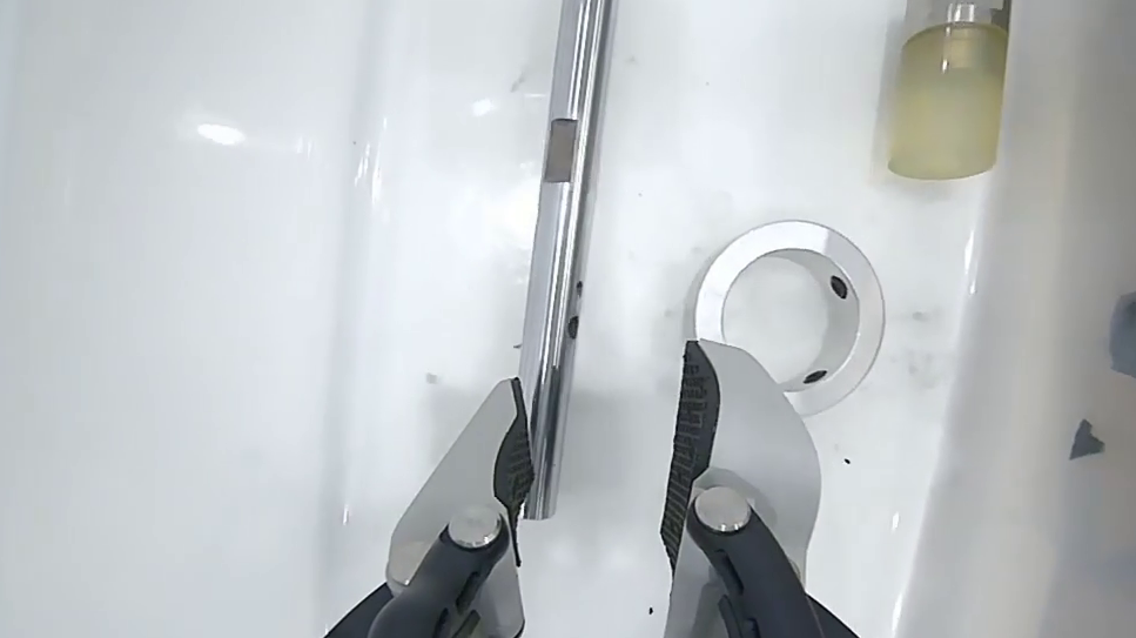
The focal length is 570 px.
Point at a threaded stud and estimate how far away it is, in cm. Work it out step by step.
Location: (948, 81)
Edges: (900, 51), (1006, 61)
Size in the image = sqrt((1006 - 900)**2 + (61 - 51)**2) = 106 px
True size ~ 2.6 cm
Distance from the camera = focal length * true size / size in the image = 570 * 2.6 / 106 = 14.0 cm
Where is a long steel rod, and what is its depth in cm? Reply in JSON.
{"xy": [572, 161], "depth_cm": 14.3}
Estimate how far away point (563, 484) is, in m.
0.157
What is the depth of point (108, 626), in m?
0.155
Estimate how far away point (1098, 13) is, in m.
0.126
